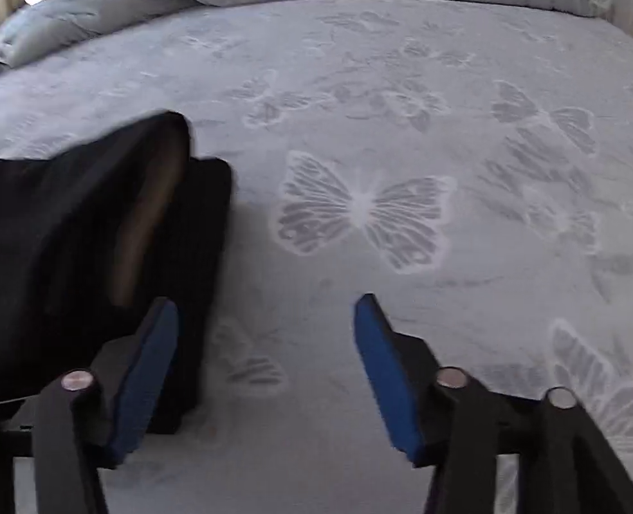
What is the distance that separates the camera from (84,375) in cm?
7.3

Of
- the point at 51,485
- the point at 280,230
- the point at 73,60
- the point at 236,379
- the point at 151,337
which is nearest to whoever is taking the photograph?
the point at 51,485

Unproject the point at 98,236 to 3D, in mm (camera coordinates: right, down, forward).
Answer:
(-99, -7, 162)

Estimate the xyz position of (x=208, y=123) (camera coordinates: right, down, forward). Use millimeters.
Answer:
(-102, -127, 355)

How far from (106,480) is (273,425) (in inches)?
3.38

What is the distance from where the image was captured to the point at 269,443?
16.7cm

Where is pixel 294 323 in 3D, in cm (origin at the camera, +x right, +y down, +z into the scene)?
(-1.1, 3.6, 21.2)

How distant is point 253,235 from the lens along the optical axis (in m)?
0.256

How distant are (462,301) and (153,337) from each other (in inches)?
6.88

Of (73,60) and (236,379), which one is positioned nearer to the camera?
(236,379)

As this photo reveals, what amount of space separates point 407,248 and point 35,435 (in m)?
0.221

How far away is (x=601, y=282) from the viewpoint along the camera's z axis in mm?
216

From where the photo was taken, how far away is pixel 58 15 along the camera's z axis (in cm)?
58.5

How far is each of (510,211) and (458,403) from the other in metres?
0.227

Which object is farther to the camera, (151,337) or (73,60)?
(73,60)

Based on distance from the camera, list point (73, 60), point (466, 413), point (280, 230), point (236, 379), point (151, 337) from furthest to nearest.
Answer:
point (73, 60)
point (280, 230)
point (236, 379)
point (151, 337)
point (466, 413)

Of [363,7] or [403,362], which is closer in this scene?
[403,362]

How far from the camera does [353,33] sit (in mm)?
531

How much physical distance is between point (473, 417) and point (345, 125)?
310mm

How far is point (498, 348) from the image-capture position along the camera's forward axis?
0.195 metres

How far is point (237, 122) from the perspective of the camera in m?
0.355

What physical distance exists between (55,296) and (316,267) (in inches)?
5.72

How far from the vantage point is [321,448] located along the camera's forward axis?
166mm
